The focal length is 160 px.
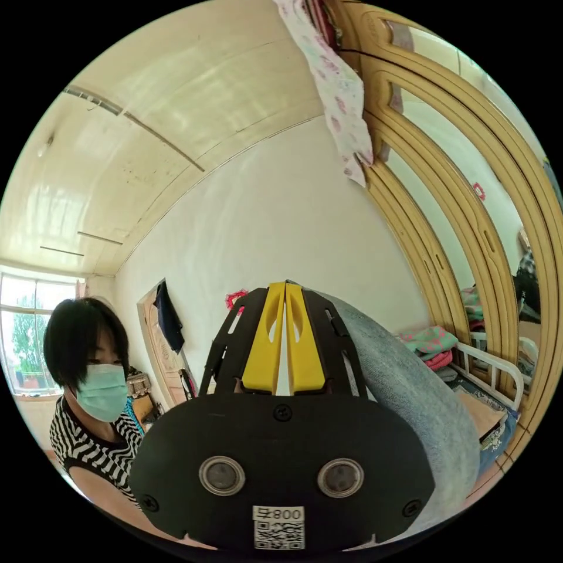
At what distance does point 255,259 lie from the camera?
1.351 metres

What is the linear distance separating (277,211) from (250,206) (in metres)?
0.293

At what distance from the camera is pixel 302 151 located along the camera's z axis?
1271 millimetres

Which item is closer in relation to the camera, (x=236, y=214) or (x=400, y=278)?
(x=400, y=278)

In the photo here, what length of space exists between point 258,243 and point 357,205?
866 mm

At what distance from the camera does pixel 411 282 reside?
97.1cm

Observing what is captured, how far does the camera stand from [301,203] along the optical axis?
4.118 feet

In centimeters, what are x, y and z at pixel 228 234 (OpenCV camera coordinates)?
(-51.6, -46.9, 142.7)

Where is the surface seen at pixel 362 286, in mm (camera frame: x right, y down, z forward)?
(556, 6, 1092)

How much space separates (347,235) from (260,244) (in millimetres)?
702

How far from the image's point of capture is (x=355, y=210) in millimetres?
1122

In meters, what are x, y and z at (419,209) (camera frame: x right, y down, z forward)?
(0.664, -0.376, 0.590)

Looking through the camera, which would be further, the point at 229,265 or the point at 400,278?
the point at 229,265

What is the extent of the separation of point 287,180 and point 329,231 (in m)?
0.640

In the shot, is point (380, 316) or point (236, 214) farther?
point (236, 214)

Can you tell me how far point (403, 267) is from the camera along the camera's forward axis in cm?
99.6

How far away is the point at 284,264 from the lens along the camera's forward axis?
127.7 cm

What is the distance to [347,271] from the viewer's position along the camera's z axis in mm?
1128

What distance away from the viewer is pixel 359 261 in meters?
1.103

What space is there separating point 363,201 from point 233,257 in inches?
46.56

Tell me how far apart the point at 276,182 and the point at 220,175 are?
74.1 cm
